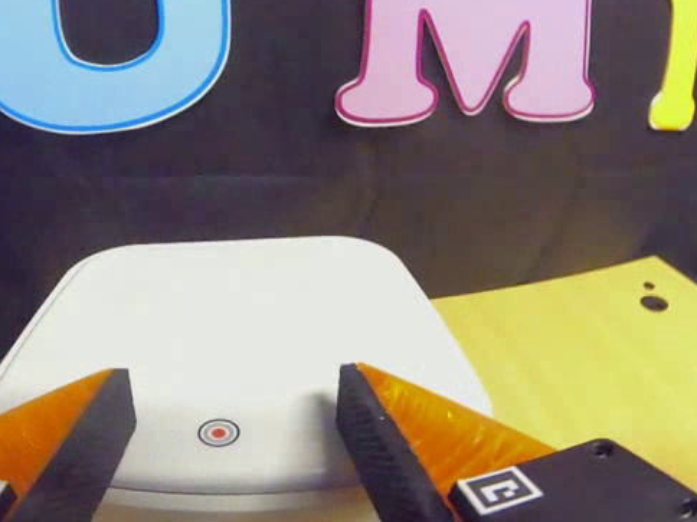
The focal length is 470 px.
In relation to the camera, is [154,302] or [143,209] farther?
[143,209]

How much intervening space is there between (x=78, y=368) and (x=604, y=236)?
77.9cm

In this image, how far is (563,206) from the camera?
0.63 metres

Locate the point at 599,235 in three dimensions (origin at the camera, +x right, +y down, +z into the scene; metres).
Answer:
(0.433, -0.027, 0.702)

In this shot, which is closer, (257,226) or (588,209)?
(257,226)

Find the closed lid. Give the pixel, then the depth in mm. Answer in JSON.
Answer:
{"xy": [225, 338], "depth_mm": 214}

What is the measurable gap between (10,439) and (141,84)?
409mm

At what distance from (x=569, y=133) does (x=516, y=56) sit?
0.502 ft

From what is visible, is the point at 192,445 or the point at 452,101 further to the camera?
the point at 452,101

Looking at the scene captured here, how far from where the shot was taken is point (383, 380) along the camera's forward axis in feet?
0.51

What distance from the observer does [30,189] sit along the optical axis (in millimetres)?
433

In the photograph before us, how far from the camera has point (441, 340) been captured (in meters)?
0.22

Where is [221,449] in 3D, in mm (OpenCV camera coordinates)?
(-43, 83, 157)

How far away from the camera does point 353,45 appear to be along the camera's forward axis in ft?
1.36

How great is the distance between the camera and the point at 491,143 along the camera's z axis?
0.53 m

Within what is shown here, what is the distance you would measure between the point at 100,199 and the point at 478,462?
0.50 m

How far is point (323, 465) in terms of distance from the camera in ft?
0.51

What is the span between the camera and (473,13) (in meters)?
0.42
